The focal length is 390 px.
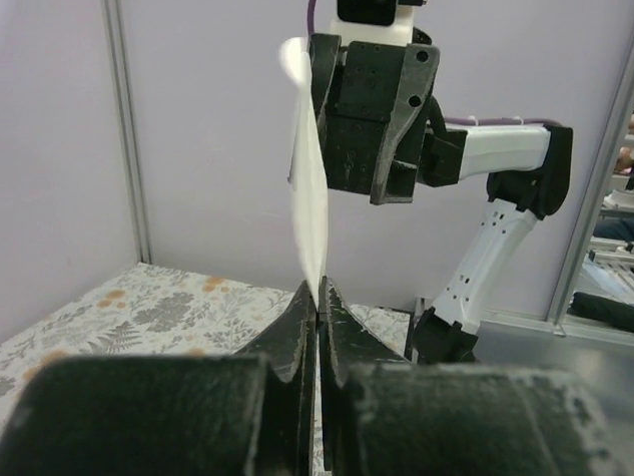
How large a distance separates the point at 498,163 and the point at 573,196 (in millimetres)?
408

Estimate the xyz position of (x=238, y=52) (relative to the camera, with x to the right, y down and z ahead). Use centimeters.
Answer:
(-16.5, -39.1, 82.6)

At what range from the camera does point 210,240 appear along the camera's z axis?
1011mm

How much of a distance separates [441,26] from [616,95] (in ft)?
1.07

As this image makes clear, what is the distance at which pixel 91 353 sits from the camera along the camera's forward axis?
70.1cm

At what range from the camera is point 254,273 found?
100.9 cm

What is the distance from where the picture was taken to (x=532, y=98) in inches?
27.81

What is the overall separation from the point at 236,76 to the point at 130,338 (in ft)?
1.89

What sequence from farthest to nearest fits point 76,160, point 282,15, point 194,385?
point 76,160 → point 282,15 → point 194,385

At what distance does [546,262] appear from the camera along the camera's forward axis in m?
0.81

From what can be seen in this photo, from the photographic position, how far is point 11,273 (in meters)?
0.73

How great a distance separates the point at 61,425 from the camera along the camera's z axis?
0.105 ft

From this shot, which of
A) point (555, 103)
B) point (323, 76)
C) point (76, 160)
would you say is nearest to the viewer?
point (323, 76)

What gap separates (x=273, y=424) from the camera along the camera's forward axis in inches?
1.85

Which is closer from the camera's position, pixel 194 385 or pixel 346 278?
pixel 194 385

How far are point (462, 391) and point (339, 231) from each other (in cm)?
88.3

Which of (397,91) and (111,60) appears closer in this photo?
(397,91)

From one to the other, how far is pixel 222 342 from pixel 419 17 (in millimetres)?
701

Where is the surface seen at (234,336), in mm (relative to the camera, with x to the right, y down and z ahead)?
(-160, 191, 767)

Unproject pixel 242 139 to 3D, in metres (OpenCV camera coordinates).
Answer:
(-0.168, -0.223, 0.894)

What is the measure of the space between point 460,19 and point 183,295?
0.79m

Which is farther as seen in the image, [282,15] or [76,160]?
[76,160]

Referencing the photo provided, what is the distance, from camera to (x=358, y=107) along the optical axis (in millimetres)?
257
